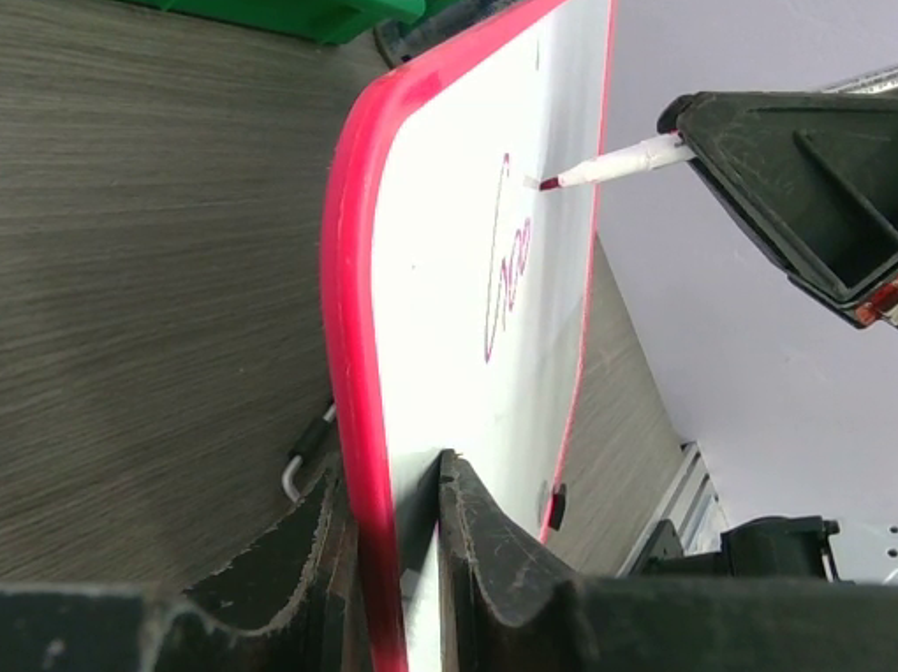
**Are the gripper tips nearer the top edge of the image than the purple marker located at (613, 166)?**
No

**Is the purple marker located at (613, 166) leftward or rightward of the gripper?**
Right

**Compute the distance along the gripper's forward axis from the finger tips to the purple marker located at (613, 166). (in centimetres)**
Roughly 11.6 cm

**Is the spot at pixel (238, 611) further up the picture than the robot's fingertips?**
No

